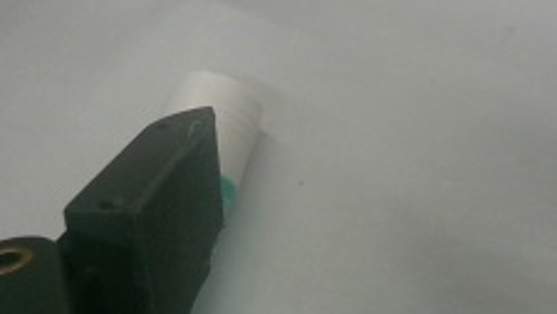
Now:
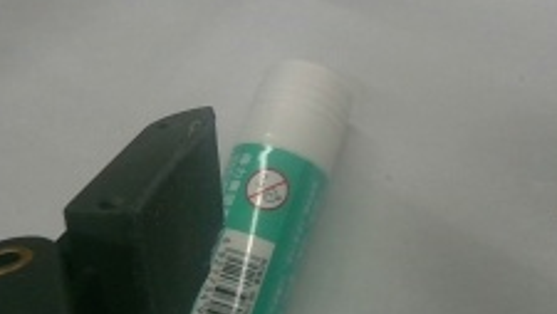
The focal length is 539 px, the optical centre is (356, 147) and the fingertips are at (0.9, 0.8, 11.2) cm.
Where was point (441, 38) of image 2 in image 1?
[358, 44]
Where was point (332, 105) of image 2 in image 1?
[240, 116]
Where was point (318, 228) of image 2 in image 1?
[228, 235]
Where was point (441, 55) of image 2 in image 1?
[358, 61]
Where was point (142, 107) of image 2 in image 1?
[58, 124]
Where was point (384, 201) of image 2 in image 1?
[297, 206]
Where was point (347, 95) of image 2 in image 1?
[257, 105]
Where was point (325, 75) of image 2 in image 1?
[234, 87]
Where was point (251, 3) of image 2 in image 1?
[171, 16]
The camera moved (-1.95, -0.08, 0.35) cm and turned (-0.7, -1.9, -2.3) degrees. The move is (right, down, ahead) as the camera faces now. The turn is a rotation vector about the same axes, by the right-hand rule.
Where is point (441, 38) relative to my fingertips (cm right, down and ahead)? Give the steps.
In image 1: (358, 44)
Lens distortion: small
Without the rotation = (358, 44) rotated by (0.7, 1.9, 2.3) degrees = (380, 38)
Shift in x = 380 − 441 = -61 px
Pixels from centre = 380 − 356 = 24 px
Depth = (focal length × move right − pixels from centre × move ahead) / shift = (539 × (-1.95) − 24 × 0.35) / (-61) = (-1051.05 − 8.4) / (-61) = -1059.45 / (-61) = 17.4 cm
Right of the camera = (x − centre x) × depth / focal length = (441 − 356) × 17.4 / 539 = 2.7 cm
Down from the camera = (y − centre y) × depth / focal length = (38 − 147) × 17.4 / 539 = -3.5 cm
Offset = (right, down, depth) − fingertips = (2.7, -3.5, 17.4) − (0.9, 0.8, 11.2) = (1.8, -4.3, 6.2) cm
If I closed now, would that point be between the fingertips? no
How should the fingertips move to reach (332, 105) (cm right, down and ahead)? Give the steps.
In image 1: (240, 116)
Lens distortion: small
Without the rotation = (240, 116) rotated by (0.7, 1.9, 2.3) degrees = (260, 105)
Shift in x = 260 − 332 = -72 px
Pixels from centre = 260 − 356 = -96 px
Depth = (focal length × move right − pixels from centre × move ahead) / shift = (539 × (-1.95) − (-96) × 0.35) / (-72) = (-1051.05 − (-33.6)) / (-72) = -1017.45 / (-72) = 14.1 cm
Right of the camera = (x − centre x) × depth / focal length = (332 − 356) × 14.1 / 539 = -0.6 cm
Down from the camera = (y − centre y) × depth / focal length = (105 − 147) × 14.1 / 539 = -1.1 cm
Offset = (right, down, depth) − fingertips = (-0.6, -1.1, 14.1) − (0.9, 0.8, 11.2) = (-1.5, -1.9, 2.9) cm
If I closed now, would that point be between the fingertips? no
